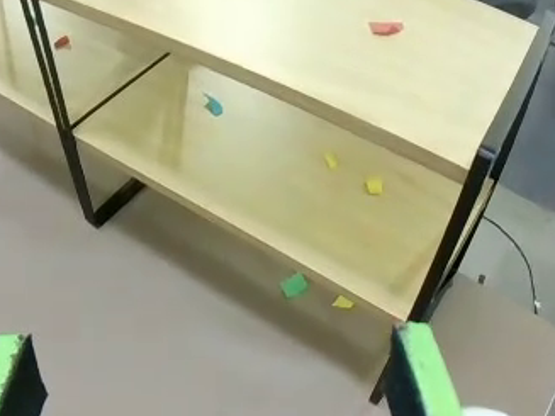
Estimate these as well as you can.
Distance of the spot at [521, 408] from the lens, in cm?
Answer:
Approx. 60.1 cm
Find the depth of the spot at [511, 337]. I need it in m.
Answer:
Approx. 0.656 m
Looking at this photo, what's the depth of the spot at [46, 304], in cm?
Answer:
Approx. 66.1 cm
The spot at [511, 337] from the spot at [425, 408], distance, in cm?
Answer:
Approx. 60.8 cm
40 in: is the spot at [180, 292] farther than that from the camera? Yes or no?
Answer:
No
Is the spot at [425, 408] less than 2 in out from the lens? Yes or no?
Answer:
No
